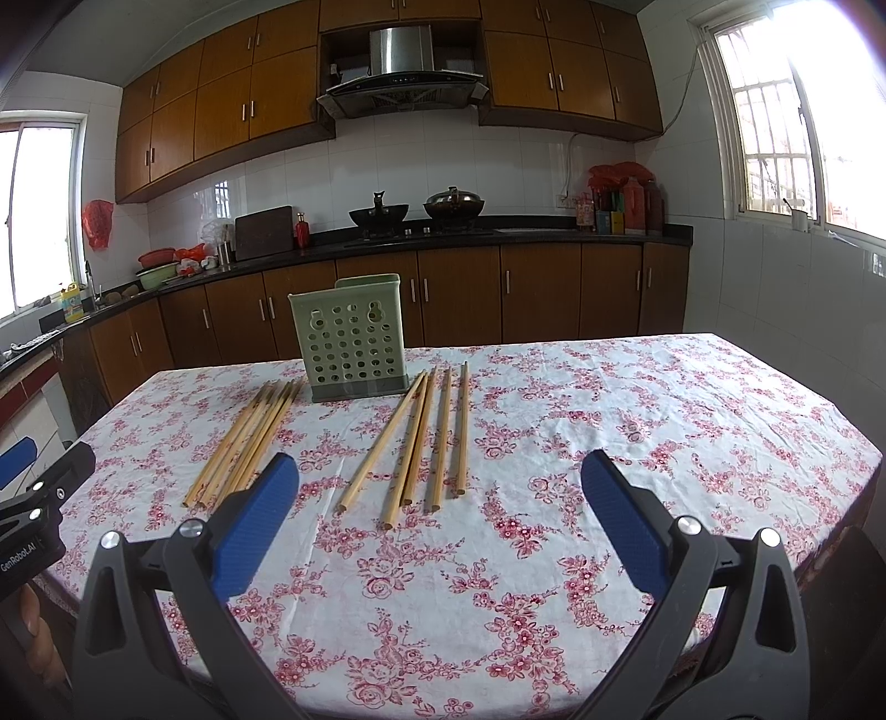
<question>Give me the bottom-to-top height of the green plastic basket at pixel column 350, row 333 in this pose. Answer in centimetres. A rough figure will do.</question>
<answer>around 14 cm</answer>
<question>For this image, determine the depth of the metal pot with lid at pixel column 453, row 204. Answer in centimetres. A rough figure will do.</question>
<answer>around 157 cm</answer>
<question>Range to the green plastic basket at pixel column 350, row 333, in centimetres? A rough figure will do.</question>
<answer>around 39 cm</answer>
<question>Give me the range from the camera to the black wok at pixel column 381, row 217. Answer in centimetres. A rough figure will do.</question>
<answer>around 156 cm</answer>
